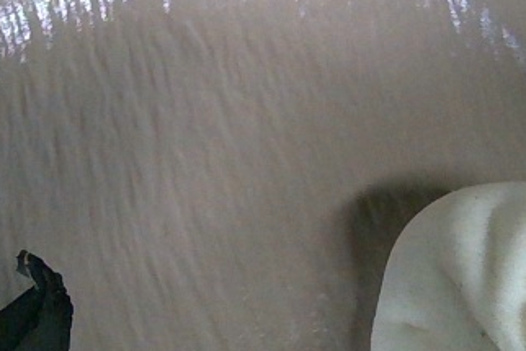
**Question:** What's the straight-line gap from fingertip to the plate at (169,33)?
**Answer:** about 70 millimeters

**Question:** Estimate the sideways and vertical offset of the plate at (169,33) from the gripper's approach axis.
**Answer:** left by 32 millimeters and up by 23 millimeters

